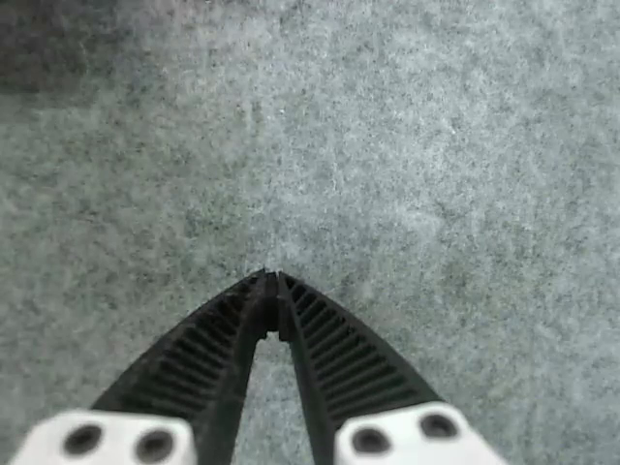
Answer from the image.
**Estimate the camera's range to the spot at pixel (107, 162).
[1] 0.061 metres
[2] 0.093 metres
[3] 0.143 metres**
[3]

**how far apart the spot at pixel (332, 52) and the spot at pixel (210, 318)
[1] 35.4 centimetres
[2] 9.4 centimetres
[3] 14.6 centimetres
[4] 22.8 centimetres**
[2]

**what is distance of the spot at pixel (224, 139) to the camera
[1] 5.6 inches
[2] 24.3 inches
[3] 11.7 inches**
[1]

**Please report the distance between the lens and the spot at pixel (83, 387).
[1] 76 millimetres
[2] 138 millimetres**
[2]

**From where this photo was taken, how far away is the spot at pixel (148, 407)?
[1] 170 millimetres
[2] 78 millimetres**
[2]

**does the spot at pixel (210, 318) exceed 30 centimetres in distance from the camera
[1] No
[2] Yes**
[1]

